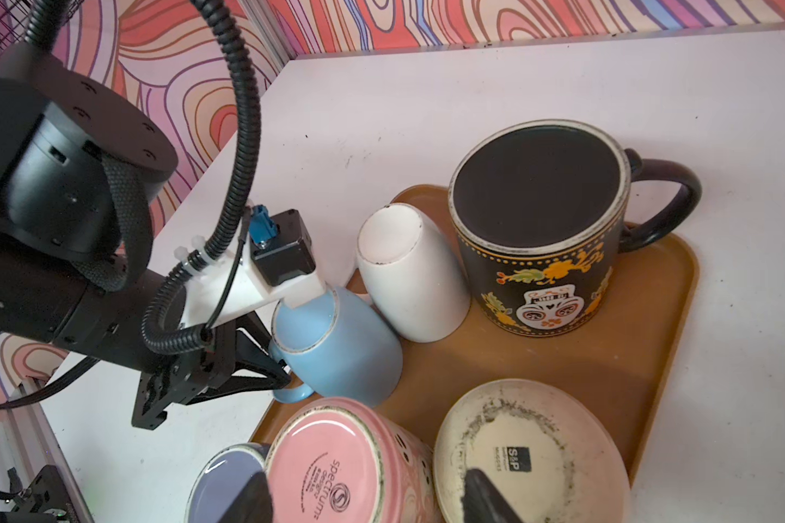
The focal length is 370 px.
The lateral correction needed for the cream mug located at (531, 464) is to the right.
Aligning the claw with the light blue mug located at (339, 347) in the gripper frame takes 1.1 cm left and 6.9 cm down.
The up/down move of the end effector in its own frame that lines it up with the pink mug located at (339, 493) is 8.8 cm down.
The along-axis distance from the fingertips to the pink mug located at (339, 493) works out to 6.0 cm.
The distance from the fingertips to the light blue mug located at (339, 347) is 16.6 cm.
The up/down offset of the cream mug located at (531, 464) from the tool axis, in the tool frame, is 6.8 cm down.
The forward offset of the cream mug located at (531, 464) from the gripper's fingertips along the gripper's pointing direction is 5.9 cm.
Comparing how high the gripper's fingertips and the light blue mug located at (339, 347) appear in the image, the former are lower.
